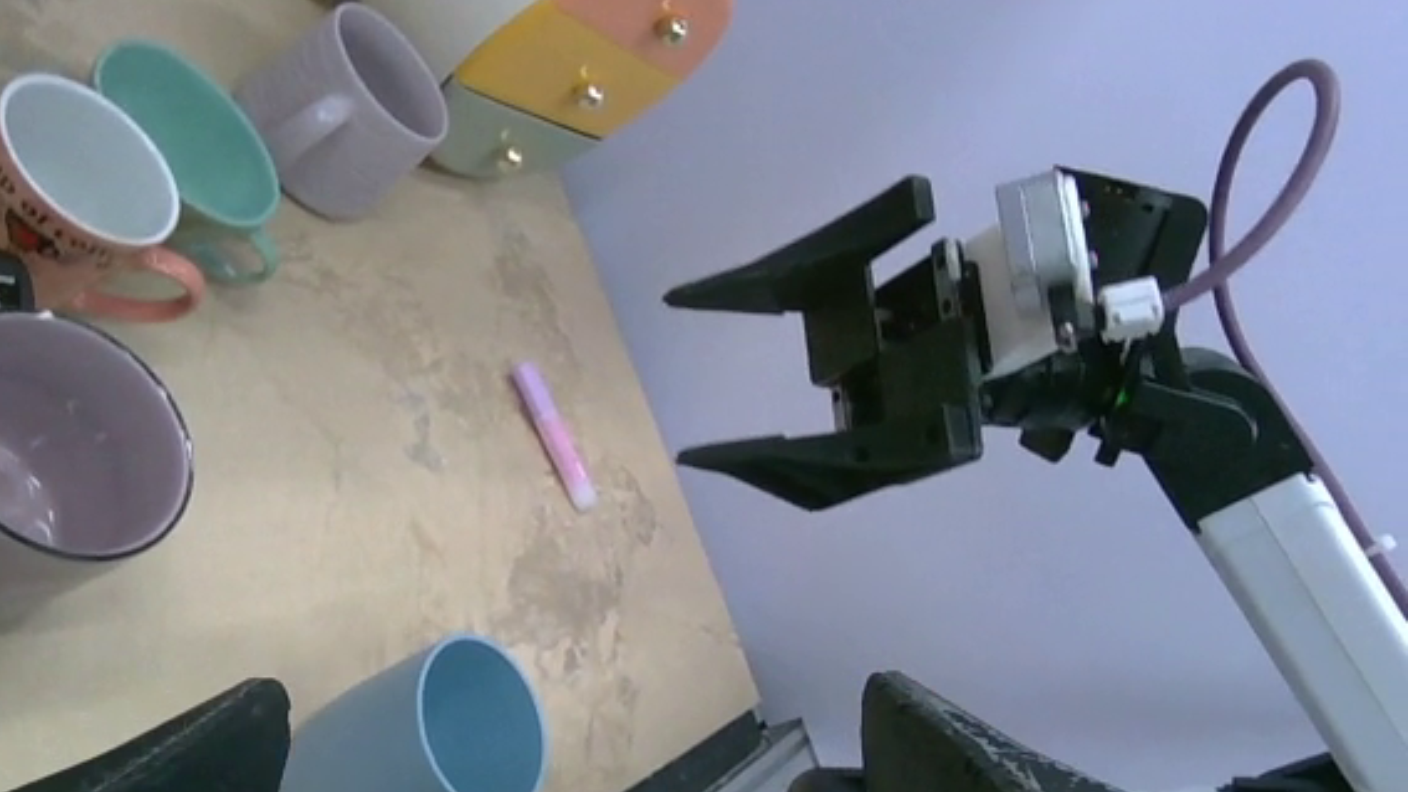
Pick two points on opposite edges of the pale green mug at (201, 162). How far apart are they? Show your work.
True size ≈ 12.4 cm
Opposite edges: (146, 41), (255, 280)
Size in pixels = √((255 - 146)² + (280 - 41)²) = 263 px
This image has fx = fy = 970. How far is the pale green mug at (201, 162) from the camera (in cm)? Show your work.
Distance from the camera = focal length × true size / size in pixels = 970 × 12.4 / 263 = 45.7 cm
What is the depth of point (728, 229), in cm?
91.4
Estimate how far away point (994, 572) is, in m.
0.831
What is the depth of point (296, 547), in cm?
49.1
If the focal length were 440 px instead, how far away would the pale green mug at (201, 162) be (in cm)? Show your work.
Distance from the camera = focal length × true size / size in pixels = 440 × 12.4 / 263 = 20.7 cm
